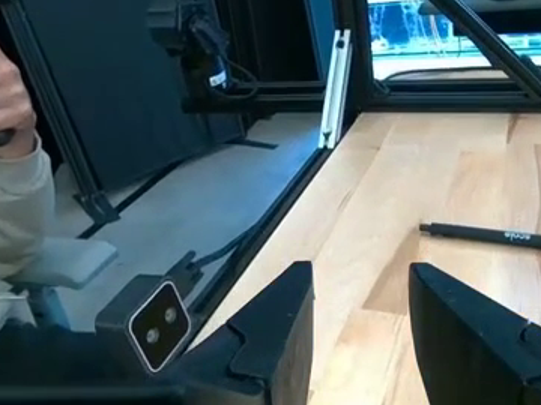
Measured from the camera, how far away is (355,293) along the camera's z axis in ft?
1.12

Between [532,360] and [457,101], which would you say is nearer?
[532,360]

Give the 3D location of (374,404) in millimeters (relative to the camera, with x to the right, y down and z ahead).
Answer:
(58, 111, 263)

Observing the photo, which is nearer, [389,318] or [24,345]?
[389,318]

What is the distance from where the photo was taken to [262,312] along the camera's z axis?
0.08 meters

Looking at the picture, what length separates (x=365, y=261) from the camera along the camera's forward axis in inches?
14.61

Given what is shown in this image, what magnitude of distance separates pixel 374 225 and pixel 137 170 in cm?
238.5

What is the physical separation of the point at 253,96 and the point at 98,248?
1.037ft

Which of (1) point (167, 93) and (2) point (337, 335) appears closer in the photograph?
(2) point (337, 335)

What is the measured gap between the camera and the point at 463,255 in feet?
1.16

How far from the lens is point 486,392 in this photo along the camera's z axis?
6.5 cm

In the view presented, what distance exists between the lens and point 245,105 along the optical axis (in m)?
0.72

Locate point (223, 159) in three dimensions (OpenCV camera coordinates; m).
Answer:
(-0.256, -0.242, 2.787)

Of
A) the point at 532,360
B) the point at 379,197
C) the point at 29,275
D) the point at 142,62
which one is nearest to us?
the point at 532,360

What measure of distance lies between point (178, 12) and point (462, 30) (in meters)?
0.37

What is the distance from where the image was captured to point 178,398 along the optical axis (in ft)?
0.12

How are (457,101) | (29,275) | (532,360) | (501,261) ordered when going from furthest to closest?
(29,275) → (457,101) → (501,261) → (532,360)

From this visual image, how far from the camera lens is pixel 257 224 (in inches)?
17.52

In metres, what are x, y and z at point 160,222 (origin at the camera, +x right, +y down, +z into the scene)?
(-0.494, 0.092, 2.280)

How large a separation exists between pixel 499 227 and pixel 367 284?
123 mm

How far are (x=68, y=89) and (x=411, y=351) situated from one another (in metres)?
2.36

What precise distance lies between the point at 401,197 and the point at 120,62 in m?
2.29

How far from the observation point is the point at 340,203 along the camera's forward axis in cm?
45.1
